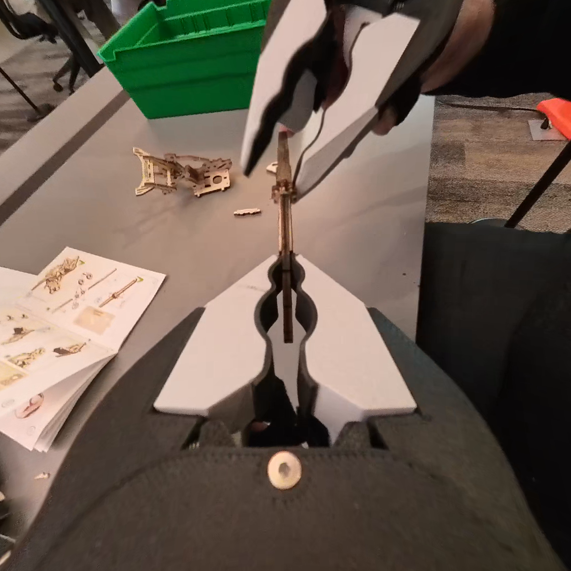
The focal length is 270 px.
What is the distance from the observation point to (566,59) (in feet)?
0.623

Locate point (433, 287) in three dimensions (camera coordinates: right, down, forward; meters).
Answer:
(0.132, 0.002, 0.238)

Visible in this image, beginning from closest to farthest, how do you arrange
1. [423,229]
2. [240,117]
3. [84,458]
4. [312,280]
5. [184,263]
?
1. [84,458]
2. [312,280]
3. [423,229]
4. [184,263]
5. [240,117]

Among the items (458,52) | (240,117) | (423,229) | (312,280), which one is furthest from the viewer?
(240,117)

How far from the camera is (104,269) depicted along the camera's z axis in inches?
12.38

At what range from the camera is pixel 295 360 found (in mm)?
224

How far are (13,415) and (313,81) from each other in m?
0.338

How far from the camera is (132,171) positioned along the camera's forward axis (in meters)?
0.409

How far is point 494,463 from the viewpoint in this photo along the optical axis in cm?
5.4

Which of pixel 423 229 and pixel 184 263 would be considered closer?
pixel 423 229

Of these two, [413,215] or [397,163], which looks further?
[397,163]

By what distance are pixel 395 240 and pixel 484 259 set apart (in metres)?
0.077

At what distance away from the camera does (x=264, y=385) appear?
7.1 centimetres

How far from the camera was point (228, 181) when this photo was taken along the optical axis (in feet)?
1.131

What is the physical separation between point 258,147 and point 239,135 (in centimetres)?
28.9

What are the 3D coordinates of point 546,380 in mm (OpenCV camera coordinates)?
(177, 64, 181)

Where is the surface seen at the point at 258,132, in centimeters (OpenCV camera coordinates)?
(-1.6, -8.8, 15.5)

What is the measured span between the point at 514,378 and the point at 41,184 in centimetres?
65.3

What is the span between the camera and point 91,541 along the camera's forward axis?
42mm

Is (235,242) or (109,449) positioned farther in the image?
(235,242)

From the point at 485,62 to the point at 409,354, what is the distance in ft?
0.798

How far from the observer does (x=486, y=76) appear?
204mm

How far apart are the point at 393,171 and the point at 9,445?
1.500 ft
